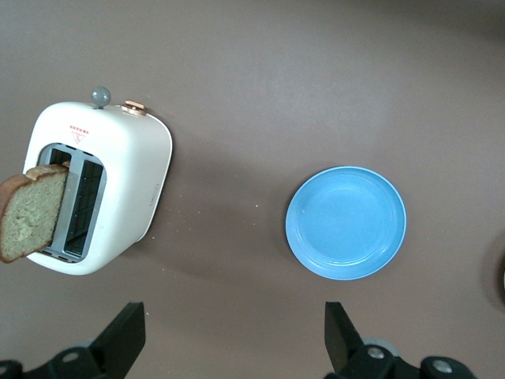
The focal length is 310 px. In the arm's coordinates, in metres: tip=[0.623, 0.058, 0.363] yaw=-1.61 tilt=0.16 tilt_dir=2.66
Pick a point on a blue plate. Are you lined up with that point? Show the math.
Blue plate: at (346, 219)
Going straight down, the gripper lands at: (263, 179)
Offset right in the picture ~ 0.143 m
Offset up in the picture ~ -0.069 m
Picture right, in the arm's axes = (cos(yaw), sin(yaw)) = (cos(-1.61), sin(-1.61)) = (-0.039, -0.999)
Picture up, in the arm's axes = (-sin(yaw), cos(yaw)) = (0.999, -0.039)
Move = offset right * picture right + offset up * picture up = 0.143 * (-0.039, -0.999) + (-0.069) * (0.999, -0.039) = (-0.075, -0.140) m
Target = tip + move = (0.623, 0.058) + (-0.075, -0.140) = (0.548, -0.082) m
Length of the move = sqrt((-0.075)**2 + (-0.140)**2) = 0.159 m
Lined up (within 0.02 m)? 0.159 >= 0.02, so no
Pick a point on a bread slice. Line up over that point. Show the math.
Bread slice: at (32, 195)
Going straight down, the gripper lands at: (263, 179)
Offset right in the picture ~ -0.249 m
Offset up in the picture ~ 0.022 m (measured parallel to the ground, though from here the point appears below the landing spot)
Picture right, in the arm's axes = (cos(yaw), sin(yaw)) = (cos(-1.61), sin(-1.61)) = (-0.039, -0.999)
Picture up, in the arm's axes = (-sin(yaw), cos(yaw)) = (0.999, -0.039)
Move = offset right * picture right + offset up * picture up = -0.249 * (-0.039, -0.999) + 0.022 * (0.999, -0.039) = (0.032, 0.248) m
Target = tip + move = (0.623, 0.058) + (0.032, 0.248) = (0.655, 0.306) m
Length of the move = sqrt(0.032**2 + 0.248**2) = 0.250 m
Lined up to begin with (within 0.02 m)? 0.250 >= 0.02, so no
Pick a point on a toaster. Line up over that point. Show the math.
Toaster: at (116, 146)
Going straight down, the gripper lands at: (263, 179)
Offset right in the picture ~ -0.170 m
Offset up in the picture ~ 0.071 m
Picture right, in the arm's axes = (cos(yaw), sin(yaw)) = (cos(-1.61), sin(-1.61)) = (-0.039, -0.999)
Picture up, in the arm's axes = (-sin(yaw), cos(yaw)) = (0.999, -0.039)
Move = offset right * picture right + offset up * picture up = -0.170 * (-0.039, -0.999) + 0.071 * (0.999, -0.039) = (0.078, 0.167) m
Target = tip + move = (0.623, 0.058) + (0.078, 0.167) = (0.701, 0.225) m
Length of the move = sqrt(0.078**2 + 0.167**2) = 0.184 m
Lined up to begin with (within 0.02 m)? 0.184 >= 0.02, so no
